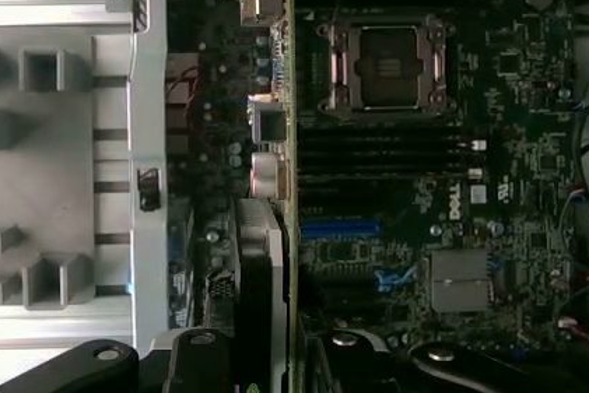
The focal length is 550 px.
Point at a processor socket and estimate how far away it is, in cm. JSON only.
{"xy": [386, 66], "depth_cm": 40.1}
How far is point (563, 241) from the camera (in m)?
0.401
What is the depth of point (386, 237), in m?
0.407
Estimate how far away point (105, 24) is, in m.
0.418
